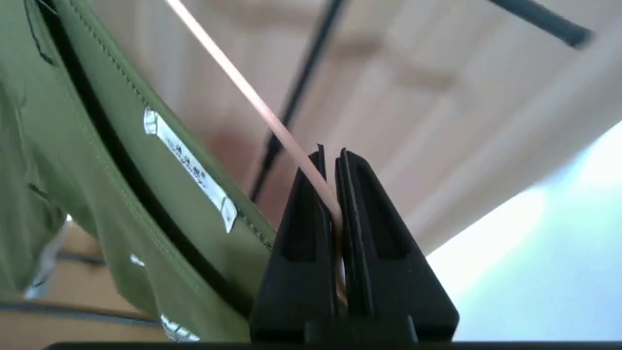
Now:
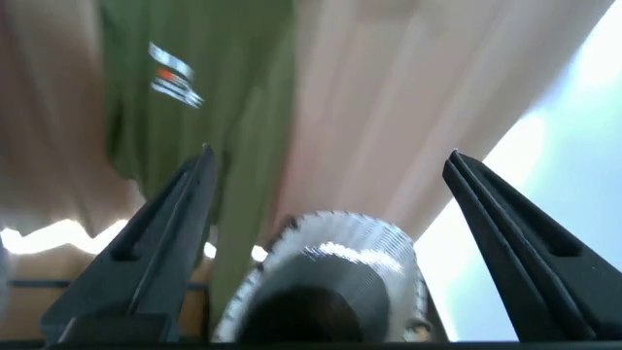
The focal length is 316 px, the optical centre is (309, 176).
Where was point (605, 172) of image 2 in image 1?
[587, 267]
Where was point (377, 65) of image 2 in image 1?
[397, 123]
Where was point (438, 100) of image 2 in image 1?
[449, 163]
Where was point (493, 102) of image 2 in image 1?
[499, 174]
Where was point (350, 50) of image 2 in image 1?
[374, 106]
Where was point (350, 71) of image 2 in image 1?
[370, 123]
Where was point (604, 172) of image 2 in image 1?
[586, 267]
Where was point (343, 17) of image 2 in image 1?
[373, 79]
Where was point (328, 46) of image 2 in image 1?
[353, 100]
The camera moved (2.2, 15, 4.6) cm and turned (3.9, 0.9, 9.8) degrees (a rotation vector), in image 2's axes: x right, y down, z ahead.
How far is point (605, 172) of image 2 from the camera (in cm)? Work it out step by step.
Same point in image 1: (587, 267)
Lens distortion: small
Without the rotation = (587, 267) rotated by (-3.9, -0.9, -9.8) degrees = (596, 240)
Shift in y = 240 - 172 = 68 px
Pixels from centre = 240 - 176 = 64 px
Depth = (focal length * move down - pixels from centre * move ahead) / shift = (316 * 15 - 64 * 4.6) / 68 = (4740 - 294.4) / 68 = 4445.6 / 68 = 65.4 cm
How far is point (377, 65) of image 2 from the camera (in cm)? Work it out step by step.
Same point in image 1: (397, 123)
Lens distortion: small
Without the rotation = (397, 123) rotated by (-3.9, -0.9, -9.8) degrees = (382, 131)
Shift in y = 131 - 65 = 66 px
Pixels from centre = 131 - 176 = -45 px
Depth = (focal length * move down - pixels from centre * move ahead) / shift = (316 * 15 - (-45) * 4.6) / 66 = (4740 - (-207)) / 66 = 4947 / 66 = 75.0 cm
